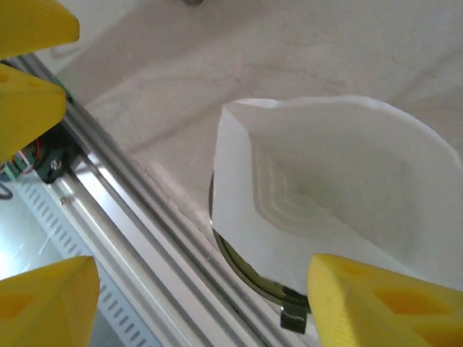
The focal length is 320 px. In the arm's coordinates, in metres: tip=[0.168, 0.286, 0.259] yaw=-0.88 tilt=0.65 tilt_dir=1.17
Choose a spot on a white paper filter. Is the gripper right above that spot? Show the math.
White paper filter: at (386, 186)
Where the gripper would land: (239, 242)
Gap right in the image ≈ 0.066 m
Gap up in the image ≈ 0.023 m
Image right, in the arm's axes = (cos(yaw), sin(yaw)) = (cos(-0.88), sin(-0.88)) = (0.637, -0.771)
Image up, in the arm's axes = (-sin(yaw), cos(yaw)) = (0.771, 0.637)
Move = gap right × image right + gap up × image up = 0.066 × (0.637, -0.771) + 0.023 × (0.771, 0.637) = (0.060, -0.036) m
Target = tip + move = (0.168, 0.286) + (0.060, -0.036) = (0.228, 0.250) m
Length of the move = √(0.060² + (-0.036)²) = 0.070 m
Lined up (within 0.02 m)? 0.070 ≥ 0.02, so no
